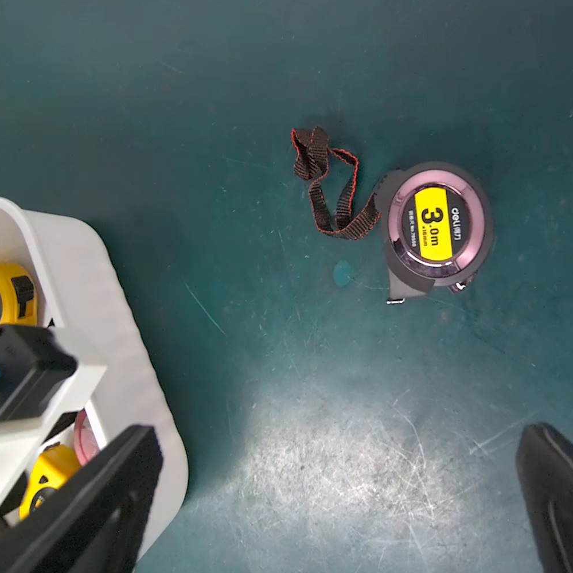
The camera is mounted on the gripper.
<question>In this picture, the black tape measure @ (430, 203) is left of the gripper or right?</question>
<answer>Pretty sure it's right.</answer>
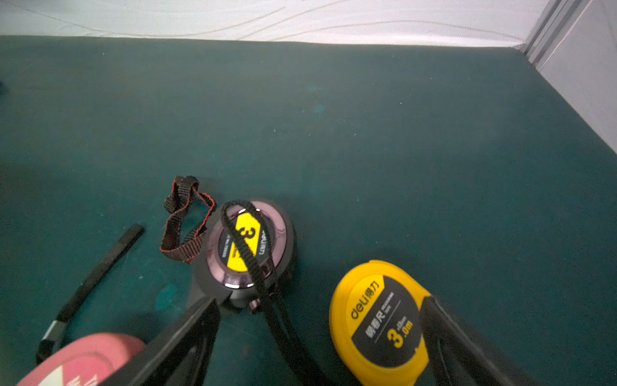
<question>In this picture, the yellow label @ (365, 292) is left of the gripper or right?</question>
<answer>Pretty sure it's right.</answer>
